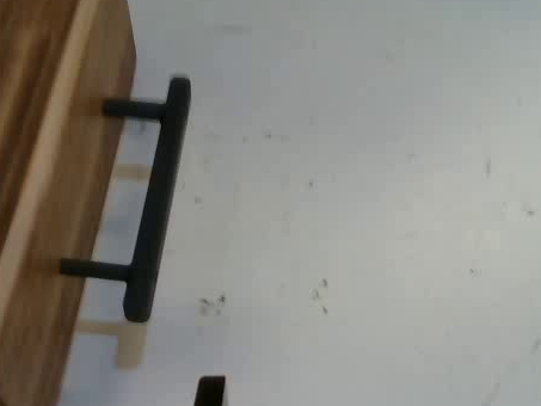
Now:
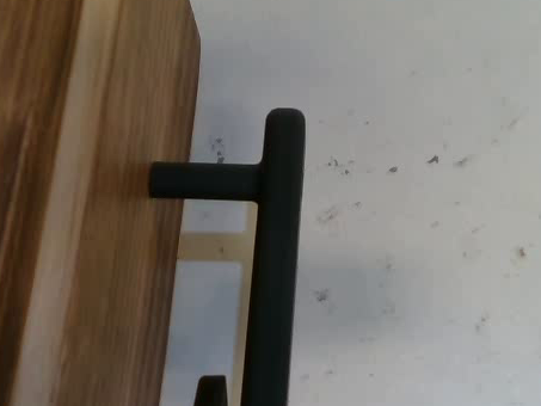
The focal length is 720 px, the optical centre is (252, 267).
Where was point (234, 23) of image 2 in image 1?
[159, 55]
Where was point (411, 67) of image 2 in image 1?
[261, 87]
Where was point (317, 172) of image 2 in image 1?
[201, 136]
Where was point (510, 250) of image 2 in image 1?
[307, 180]
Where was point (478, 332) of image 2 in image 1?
[284, 219]
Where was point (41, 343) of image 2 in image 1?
[49, 132]
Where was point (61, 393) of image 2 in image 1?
[56, 160]
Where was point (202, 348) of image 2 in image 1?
[122, 222]
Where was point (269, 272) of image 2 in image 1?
[165, 150]
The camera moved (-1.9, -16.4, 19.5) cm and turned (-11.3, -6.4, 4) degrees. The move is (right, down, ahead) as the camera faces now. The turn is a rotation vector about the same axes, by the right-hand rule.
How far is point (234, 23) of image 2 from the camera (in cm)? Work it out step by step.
In image 1: (159, 55)
Lens distortion: small
Corrected for the turn = (159, 55) rotated by (11.3, 6.4, -4) degrees = (215, -103)
Shift in y = -103 - 23 = -126 px
Pixels from centre = -103 - 267 = -370 px
Depth = (focal length * move down - pixels from centre * move ahead) / shift = (720 * (-16.4) - (-370) * 19.5) / (-126) = (-11808 - (-7215)) / (-126) = -4593 / (-126) = 36.5 cm
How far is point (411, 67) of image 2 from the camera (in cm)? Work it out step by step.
In image 1: (261, 87)
Lens distortion: small
Corrected for the turn = (261, 87) rotated by (11.3, 6.4, -4) degrees = (327, -79)
Shift in y = -79 - 67 = -146 px
Pixels from centre = -79 - 267 = -346 px
Depth = (focal length * move down - pixels from centre * move ahead) / shift = (720 * (-16.4) - (-346) * 19.5) / (-146) = (-11808 - (-6747)) / (-146) = -5061 / (-146) = 34.7 cm
